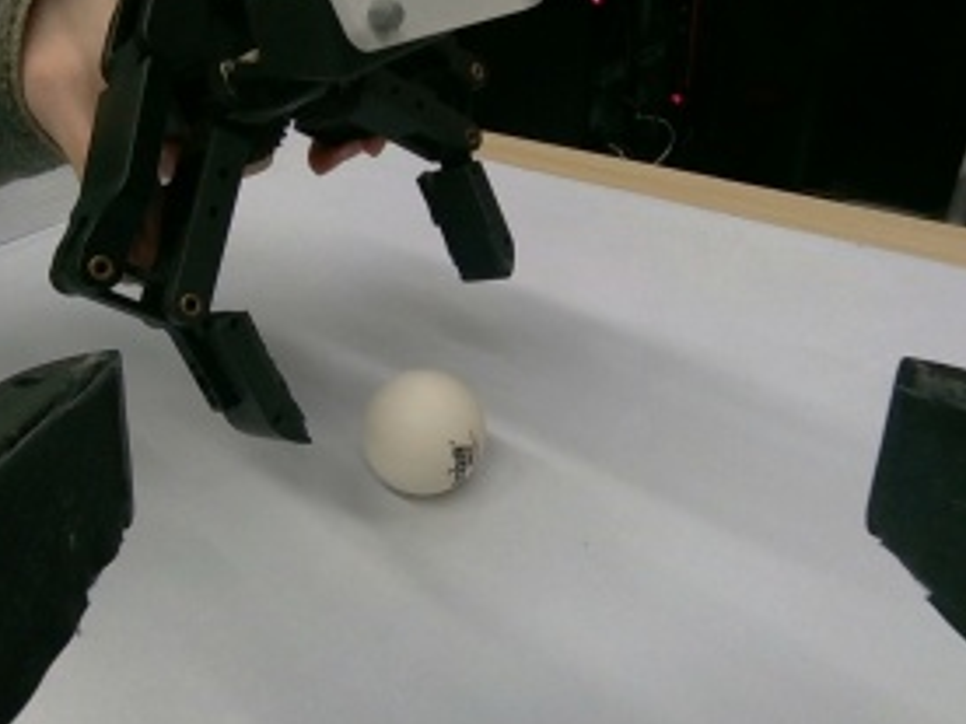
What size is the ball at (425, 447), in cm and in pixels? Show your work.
Physical size ≈ 3.9 cm
Edges: (425, 372), (425, 498)
Size in the image = 498 - 372 = 126 px
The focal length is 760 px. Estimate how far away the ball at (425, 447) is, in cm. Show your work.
Distance = focal length * physical size / size in the image = 760 * 3.9 / 126 = 23.5 cm
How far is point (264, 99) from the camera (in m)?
0.188
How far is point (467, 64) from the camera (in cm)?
24.7
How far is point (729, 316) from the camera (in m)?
0.326
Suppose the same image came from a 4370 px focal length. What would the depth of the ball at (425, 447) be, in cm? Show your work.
Distance = focal length * physical size / size in the image = 4370 * 3.9 / 126 = 135.3 cm
